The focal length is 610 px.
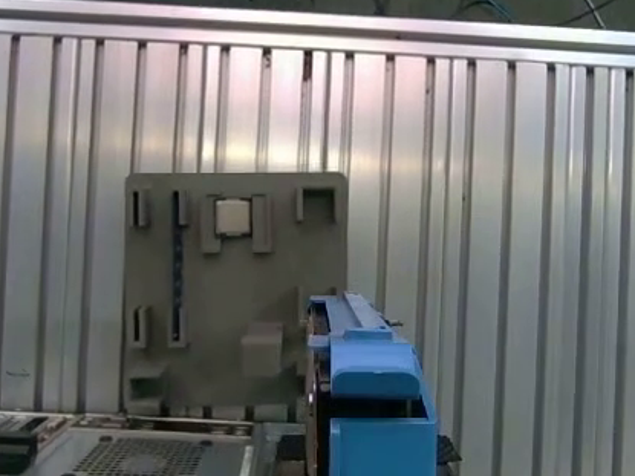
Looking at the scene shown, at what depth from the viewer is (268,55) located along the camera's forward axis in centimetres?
58.8

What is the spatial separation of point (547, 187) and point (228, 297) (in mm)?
326

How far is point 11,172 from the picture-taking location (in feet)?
1.89

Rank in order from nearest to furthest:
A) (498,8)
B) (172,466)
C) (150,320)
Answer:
(172,466), (150,320), (498,8)

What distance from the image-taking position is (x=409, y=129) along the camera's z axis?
58.8cm

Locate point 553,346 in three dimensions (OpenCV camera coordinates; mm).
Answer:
(229, 106, 589)

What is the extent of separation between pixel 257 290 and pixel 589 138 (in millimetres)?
357

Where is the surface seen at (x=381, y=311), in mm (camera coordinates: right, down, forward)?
(62, 71, 586)

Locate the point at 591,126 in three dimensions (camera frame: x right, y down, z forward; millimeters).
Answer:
(271, -110, 594)

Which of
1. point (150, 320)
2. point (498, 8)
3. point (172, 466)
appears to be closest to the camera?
point (172, 466)

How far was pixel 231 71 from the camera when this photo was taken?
22.94 inches

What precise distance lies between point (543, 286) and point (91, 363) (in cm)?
44.0

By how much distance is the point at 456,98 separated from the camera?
0.59 meters

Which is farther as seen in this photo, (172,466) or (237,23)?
(237,23)

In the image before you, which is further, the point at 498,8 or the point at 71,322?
the point at 498,8

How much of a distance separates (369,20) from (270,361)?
0.35 metres

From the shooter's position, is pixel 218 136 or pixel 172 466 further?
pixel 218 136

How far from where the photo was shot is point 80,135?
577 mm

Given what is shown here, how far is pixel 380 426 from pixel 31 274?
1.762ft

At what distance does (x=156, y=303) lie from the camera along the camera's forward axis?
56.7 centimetres

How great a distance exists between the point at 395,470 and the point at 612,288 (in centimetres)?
55.0

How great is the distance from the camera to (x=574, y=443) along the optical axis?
0.59m

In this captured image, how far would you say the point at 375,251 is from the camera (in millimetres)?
585
